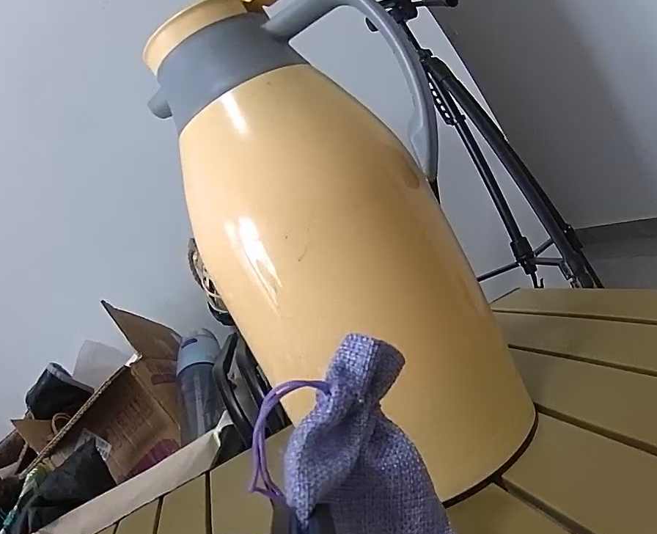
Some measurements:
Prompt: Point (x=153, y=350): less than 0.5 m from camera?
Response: nope

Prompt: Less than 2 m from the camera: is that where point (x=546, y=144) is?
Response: nope

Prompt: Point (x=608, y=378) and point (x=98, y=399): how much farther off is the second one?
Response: 0.394 m

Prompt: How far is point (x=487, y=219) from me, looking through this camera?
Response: 1.212 m

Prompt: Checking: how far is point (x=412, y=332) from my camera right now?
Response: 0.268 m

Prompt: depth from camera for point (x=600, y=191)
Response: 2.432 m

